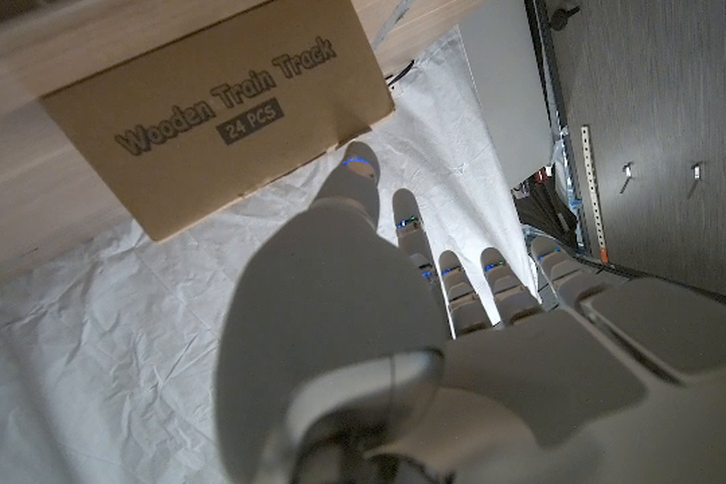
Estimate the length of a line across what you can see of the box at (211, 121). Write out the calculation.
Real span ≈ 14.0 cm
Edge pixels: (97, 170), (371, 53)
Span in pixels = sqrt((371 - 97)^2 + (170 - 53)^2) = 298 px
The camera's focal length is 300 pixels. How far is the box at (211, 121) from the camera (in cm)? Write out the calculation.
Depth = focal length * real span / span in pixels = 300 * 14.0 / 298 = 14.1 cm
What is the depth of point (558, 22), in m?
1.471
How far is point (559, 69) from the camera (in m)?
1.593
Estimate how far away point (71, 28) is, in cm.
9.7
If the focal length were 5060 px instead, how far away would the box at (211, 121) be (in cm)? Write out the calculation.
Depth = focal length * real span / span in pixels = 5060 * 14.0 / 298 = 237.7 cm
